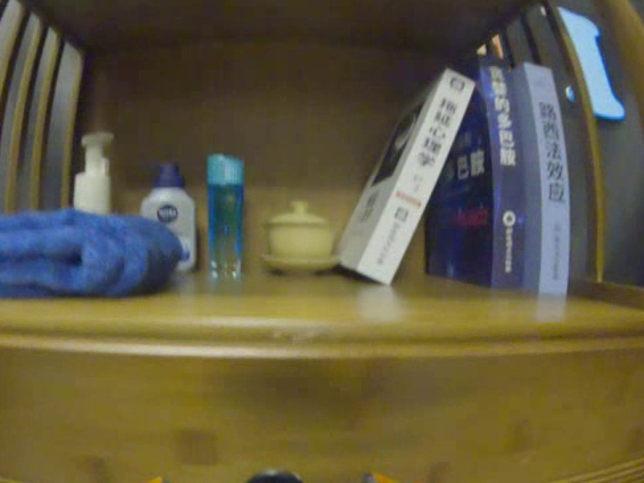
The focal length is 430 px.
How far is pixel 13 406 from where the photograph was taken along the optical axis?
0.153 metres

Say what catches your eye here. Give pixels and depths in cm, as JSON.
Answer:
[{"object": "small lidded jar", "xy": [299, 236], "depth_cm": 43.5}, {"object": "blue bottle", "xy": [226, 213], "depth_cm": 45.4}, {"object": "pump bottle", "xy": [94, 174], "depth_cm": 44.8}, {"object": "countertop", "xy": [267, 316], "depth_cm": 19.5}, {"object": "white bottle", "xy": [169, 211], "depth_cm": 45.8}, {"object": "folded blue towel", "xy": [48, 254], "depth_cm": 22.4}]

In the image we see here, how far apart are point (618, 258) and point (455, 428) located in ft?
2.352

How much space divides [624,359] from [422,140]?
0.277 m

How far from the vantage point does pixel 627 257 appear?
0.689m

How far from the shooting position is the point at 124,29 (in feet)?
1.557

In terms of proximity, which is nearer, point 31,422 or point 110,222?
point 31,422

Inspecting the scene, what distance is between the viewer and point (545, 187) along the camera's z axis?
357 millimetres

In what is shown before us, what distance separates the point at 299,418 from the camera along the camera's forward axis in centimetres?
16.8

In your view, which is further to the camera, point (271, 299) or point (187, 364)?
point (271, 299)

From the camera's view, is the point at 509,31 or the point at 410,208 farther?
the point at 509,31

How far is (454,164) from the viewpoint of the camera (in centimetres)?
46.8

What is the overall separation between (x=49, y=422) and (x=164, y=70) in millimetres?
544

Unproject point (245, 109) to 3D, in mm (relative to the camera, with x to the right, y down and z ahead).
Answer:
(-96, -206, 550)

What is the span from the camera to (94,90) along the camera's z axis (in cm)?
52.4

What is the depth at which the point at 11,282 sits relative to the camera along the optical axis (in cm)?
22.1

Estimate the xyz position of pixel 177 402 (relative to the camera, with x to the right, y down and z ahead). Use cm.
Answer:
(-6.0, 7.6, 16.3)

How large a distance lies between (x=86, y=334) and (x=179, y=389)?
0.053 metres
